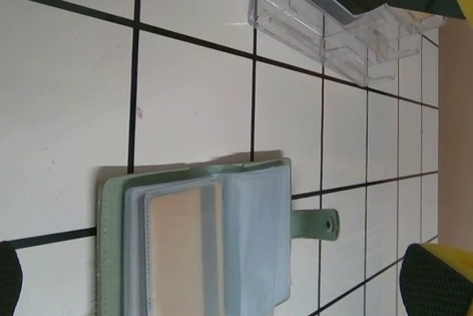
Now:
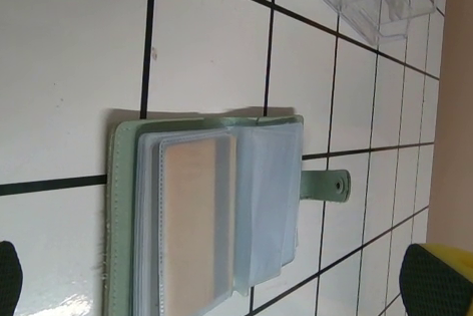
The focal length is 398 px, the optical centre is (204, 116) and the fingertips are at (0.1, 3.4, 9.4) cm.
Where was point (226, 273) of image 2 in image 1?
[217, 315]
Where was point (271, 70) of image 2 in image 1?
[256, 117]
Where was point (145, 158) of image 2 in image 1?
[132, 210]
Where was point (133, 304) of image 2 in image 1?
out of view
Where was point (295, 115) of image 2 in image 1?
[282, 158]
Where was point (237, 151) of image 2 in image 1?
[222, 198]
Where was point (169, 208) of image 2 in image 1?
[156, 256]
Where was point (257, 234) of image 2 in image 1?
[246, 276]
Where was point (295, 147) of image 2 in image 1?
[282, 190]
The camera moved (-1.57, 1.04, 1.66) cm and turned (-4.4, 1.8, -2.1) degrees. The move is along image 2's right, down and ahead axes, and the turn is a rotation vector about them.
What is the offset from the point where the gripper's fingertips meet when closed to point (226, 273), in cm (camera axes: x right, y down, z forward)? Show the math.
Match in image 1: (217, 315)
Lens distortion: small
Corrected for the turn = (217, 315) rotated by (4.4, -1.8, 2.1) degrees = (198, 278)
Shift in x = 198 − 226 = -28 px
Pixels from centre = 198 − 204 = -6 px
Depth = (focal length × move right − pixels from centre × move ahead) / shift = (398 × (-1.57) − (-6) × 1.66) / (-28) = (-624.86 − (-9.96)) / (-28) = -614.9 / (-28) = 22.0 cm
Right of the camera = (x − centre x) × depth / focal length = (226 − 204) × 22.0 / 398 = 1.2 cm
Down from the camera = (y − centre y) × depth / focal length = (273 − 116) × 22.0 / 398 = 8.7 cm
From the fingertips = (right, down, depth) − fingertips = (1.2, 8.7, 22.0) − (0.1, 3.4, 9.4) = (1.1, 5.3, 12.6) cm
Between the fingers? no
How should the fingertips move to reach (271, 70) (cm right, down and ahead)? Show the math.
Match in image 1: (256, 117)
Lens distortion: small
Corrected for the turn = (256, 117) rotated by (4.4, -1.8, 2.1) degrees = (244, 88)
Shift in x = 244 − 271 = -27 px
Pixels from centre = 244 − 204 = 40 px
Depth = (focal length × move right − pixels from centre × move ahead) / shift = (398 × (-1.57) − 40 × 1.66) / (-27) = (-624.86 − 66.4) / (-27) = -691.26 / (-27) = 25.6 cm
Right of the camera = (x − centre x) × depth / focal length = (271 − 204) × 25.6 / 398 = 4.3 cm
Down from the camera = (y − centre y) × depth / focal length = (70 − 116) × 25.6 / 398 = -3.0 cm
From the fingertips = (right, down, depth) − fingertips = (4.3, -3.0, 25.6) − (0.1, 3.4, 9.4) = (4.2, -6.4, 16.2) cm
Between the fingers? no
